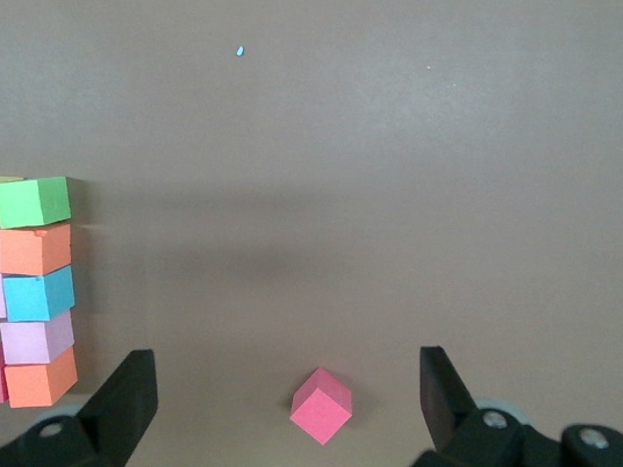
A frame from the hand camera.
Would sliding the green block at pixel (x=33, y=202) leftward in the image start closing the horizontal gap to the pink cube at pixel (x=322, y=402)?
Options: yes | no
no
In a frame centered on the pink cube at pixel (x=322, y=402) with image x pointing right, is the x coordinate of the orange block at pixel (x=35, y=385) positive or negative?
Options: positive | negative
negative
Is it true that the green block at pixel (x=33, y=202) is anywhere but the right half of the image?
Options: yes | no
yes
